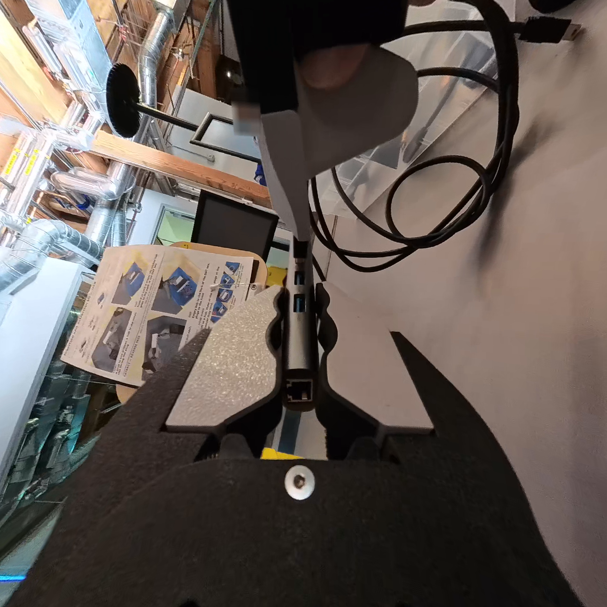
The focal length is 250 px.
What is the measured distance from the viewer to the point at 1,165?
2410mm

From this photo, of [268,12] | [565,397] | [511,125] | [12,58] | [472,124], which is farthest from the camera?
[12,58]

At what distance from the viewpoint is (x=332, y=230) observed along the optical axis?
57.7cm

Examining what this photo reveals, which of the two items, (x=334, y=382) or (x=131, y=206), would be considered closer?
(x=334, y=382)

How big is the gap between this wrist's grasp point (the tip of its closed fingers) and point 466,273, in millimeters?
134

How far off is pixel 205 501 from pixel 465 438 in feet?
0.192

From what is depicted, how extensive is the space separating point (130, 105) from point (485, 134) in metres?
2.315

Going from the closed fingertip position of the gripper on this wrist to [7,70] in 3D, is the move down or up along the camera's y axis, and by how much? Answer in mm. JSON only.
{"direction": "up", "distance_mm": 1769}

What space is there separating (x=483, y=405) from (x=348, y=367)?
0.131m

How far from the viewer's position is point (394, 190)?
22.8 centimetres

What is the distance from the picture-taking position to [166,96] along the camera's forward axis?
4381mm

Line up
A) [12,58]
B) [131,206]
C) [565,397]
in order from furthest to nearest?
[131,206], [12,58], [565,397]

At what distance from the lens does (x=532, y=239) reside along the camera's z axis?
0.153 metres

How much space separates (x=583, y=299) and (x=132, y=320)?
0.614m

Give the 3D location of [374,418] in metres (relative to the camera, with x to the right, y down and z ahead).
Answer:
(0.018, 0.029, 0.065)

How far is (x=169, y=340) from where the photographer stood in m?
0.490

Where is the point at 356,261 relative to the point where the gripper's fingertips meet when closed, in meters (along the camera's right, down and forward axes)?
(0.084, -0.057, 0.253)

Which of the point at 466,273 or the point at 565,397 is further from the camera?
the point at 466,273

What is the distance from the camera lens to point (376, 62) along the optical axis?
0.276 ft

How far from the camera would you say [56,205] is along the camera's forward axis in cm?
314.7

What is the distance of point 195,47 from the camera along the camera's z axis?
458.7 cm

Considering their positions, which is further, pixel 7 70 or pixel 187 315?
pixel 7 70

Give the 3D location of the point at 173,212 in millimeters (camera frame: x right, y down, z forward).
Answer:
(-2095, -1462, 4111)

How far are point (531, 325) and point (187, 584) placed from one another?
18.1cm

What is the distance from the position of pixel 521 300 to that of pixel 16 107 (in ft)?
12.808

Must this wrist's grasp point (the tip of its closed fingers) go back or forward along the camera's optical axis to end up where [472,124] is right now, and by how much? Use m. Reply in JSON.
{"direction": "forward", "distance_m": 0.083}

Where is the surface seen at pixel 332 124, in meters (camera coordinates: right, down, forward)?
(0.010, -0.064, 0.091)
